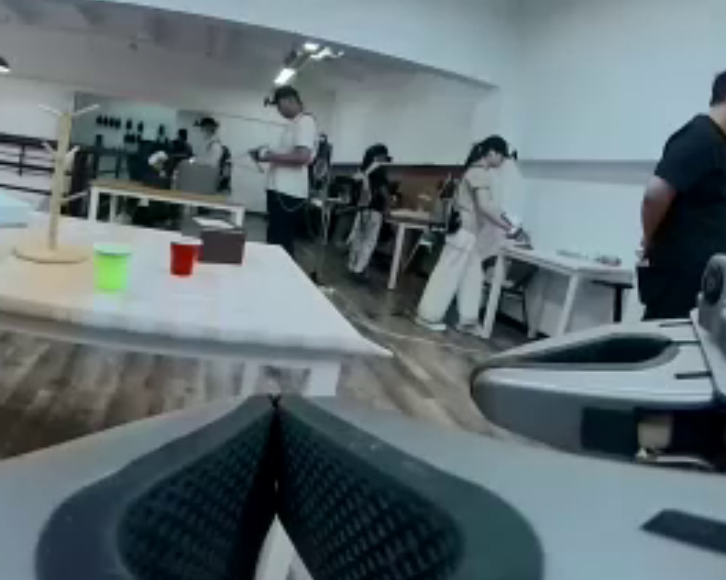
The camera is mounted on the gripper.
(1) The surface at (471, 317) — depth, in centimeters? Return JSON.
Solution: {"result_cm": 404.3}
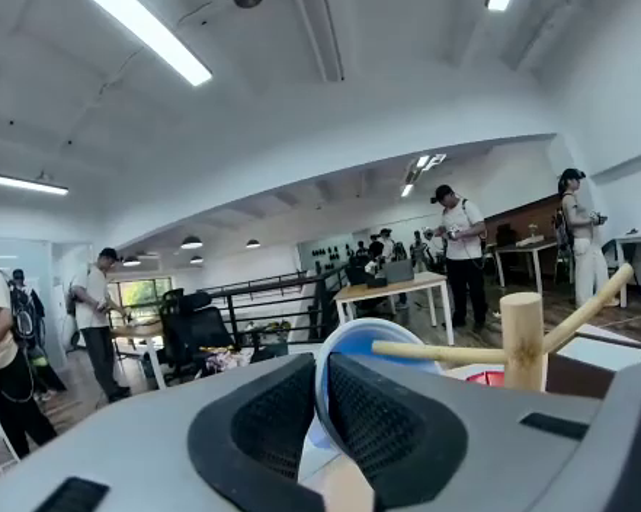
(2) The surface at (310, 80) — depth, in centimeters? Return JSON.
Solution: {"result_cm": 267.2}
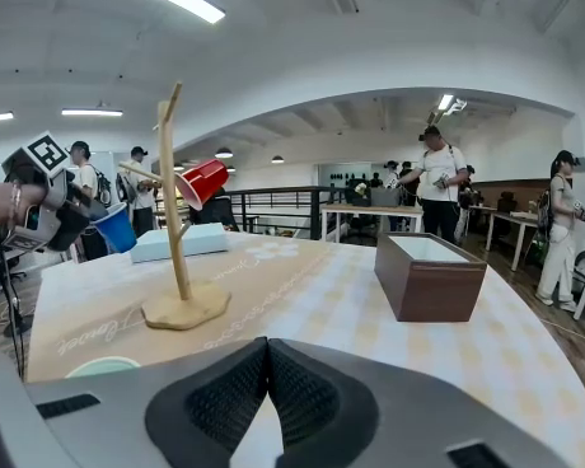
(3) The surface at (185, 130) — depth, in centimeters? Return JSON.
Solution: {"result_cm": 362.4}
